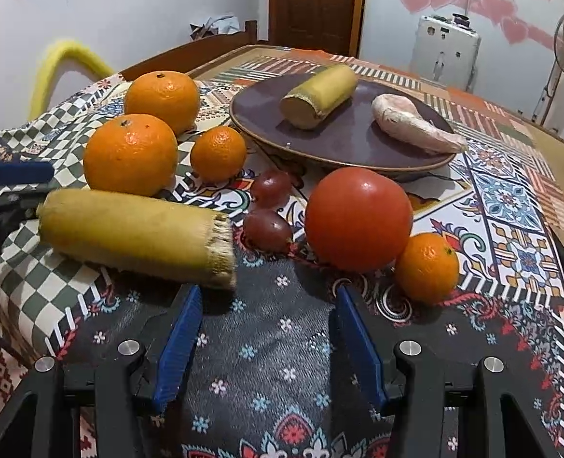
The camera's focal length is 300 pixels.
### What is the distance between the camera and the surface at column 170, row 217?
4.6 inches

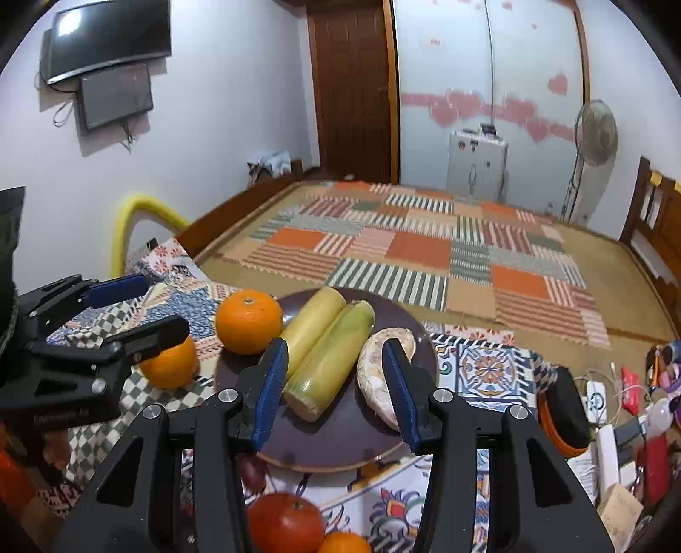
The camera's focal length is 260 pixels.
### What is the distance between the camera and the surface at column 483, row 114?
53.2 inches

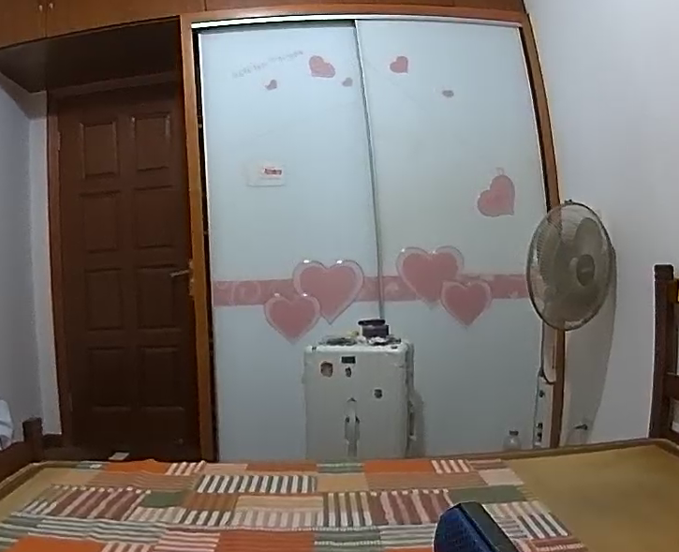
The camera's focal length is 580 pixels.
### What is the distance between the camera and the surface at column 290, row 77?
93.9 inches

